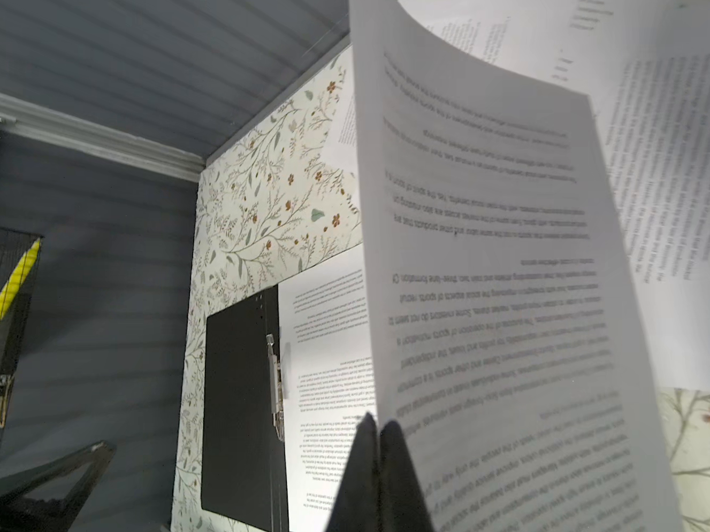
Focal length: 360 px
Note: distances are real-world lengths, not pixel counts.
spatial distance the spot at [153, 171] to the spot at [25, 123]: 22 cm
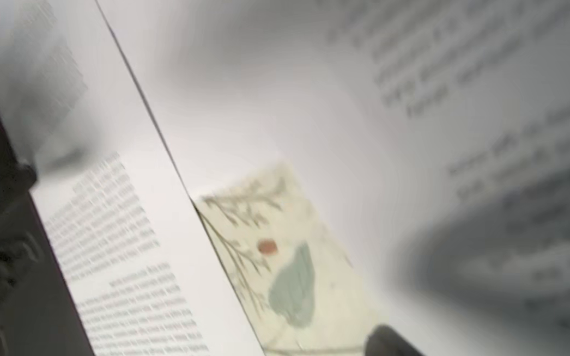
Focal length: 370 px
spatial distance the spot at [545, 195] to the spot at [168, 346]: 17 cm
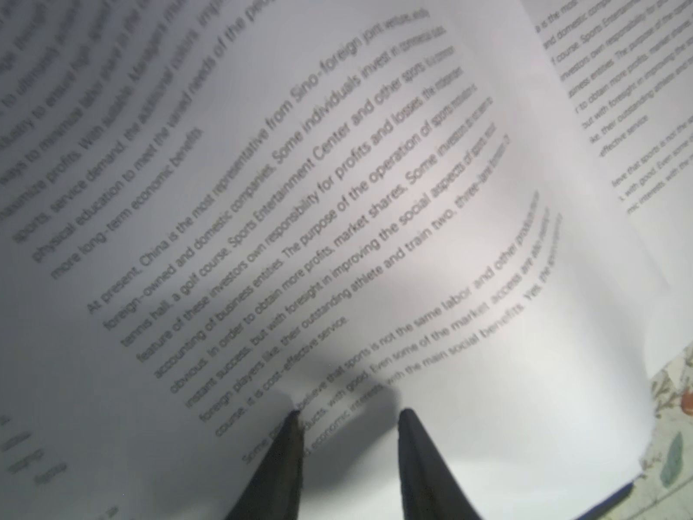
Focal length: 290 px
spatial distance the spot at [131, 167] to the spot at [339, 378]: 8 cm
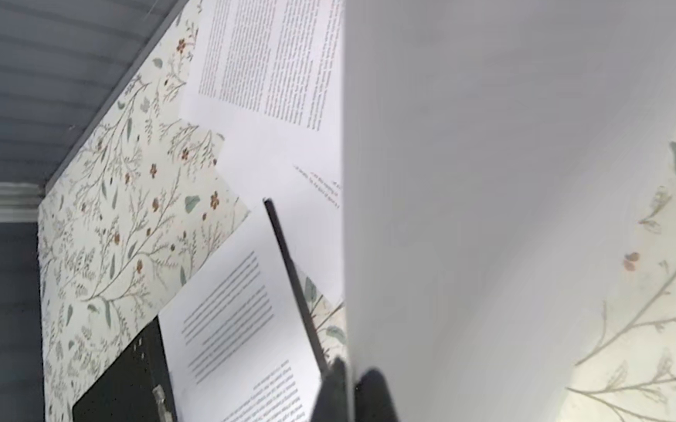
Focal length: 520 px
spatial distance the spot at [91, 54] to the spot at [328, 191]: 48 cm
